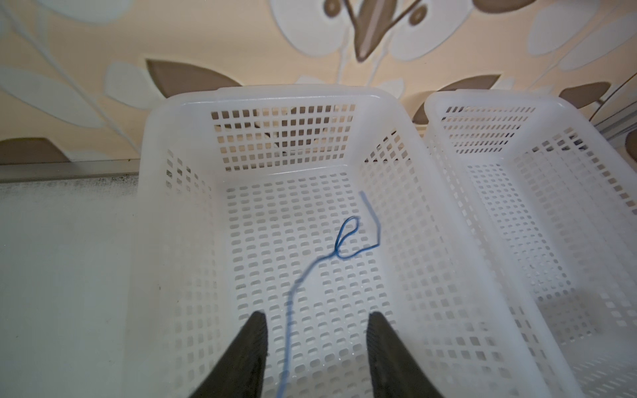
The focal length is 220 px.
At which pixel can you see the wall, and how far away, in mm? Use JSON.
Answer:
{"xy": [241, 52], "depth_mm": 214}

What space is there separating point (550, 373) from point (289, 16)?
0.337 meters

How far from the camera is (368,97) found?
0.857 ft

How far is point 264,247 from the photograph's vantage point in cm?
26.5

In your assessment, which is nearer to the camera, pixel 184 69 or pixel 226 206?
pixel 184 69

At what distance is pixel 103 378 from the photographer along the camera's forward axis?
0.198 m

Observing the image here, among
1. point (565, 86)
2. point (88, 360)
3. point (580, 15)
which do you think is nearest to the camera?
point (88, 360)

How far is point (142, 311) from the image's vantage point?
0.449ft

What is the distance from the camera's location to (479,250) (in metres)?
0.196

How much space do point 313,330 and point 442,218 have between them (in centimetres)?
17.1

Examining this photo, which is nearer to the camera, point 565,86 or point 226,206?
point 226,206

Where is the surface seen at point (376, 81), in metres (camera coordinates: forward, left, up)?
(0.271, -0.071, 0.134)

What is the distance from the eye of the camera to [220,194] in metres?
0.276

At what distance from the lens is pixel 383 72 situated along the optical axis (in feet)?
0.863

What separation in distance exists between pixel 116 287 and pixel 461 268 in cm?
33.9

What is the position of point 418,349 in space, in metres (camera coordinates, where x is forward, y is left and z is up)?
(0.246, -0.111, -0.156)

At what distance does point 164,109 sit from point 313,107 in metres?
0.148

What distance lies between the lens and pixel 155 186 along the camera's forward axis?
170 mm

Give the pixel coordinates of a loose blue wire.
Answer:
[336, 253]
